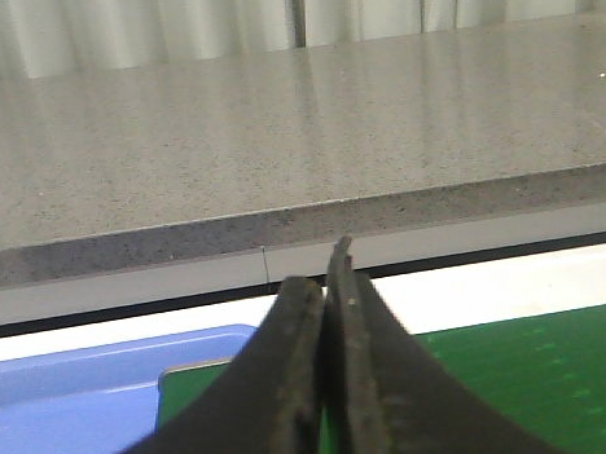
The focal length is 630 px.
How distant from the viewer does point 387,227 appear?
0.612 m

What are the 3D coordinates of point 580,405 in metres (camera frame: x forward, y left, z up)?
(0.386, -0.165, -0.106)

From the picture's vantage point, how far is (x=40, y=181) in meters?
0.715

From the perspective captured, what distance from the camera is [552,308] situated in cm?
57.2

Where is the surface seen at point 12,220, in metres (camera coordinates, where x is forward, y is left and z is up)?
(0.635, 0.283, 0.007)

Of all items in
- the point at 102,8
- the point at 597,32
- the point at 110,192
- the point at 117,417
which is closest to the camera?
the point at 117,417

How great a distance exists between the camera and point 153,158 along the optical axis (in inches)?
29.25

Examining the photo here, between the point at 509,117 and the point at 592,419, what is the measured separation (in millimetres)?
433

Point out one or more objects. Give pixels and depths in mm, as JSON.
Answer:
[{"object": "belt", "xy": [556, 393], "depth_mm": 395}, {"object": "blue tray", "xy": [27, 408], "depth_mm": 537}]

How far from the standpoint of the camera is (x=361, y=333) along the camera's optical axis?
0.307 feet

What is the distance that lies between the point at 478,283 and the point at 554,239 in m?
0.103

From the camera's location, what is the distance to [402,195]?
596 mm

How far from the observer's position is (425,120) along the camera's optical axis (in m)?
0.749

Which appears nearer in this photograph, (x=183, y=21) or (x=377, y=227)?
(x=377, y=227)

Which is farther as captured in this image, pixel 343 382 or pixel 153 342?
pixel 153 342

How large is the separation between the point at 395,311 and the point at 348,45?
685 millimetres

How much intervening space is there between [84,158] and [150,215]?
206mm

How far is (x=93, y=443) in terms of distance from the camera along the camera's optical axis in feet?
1.634
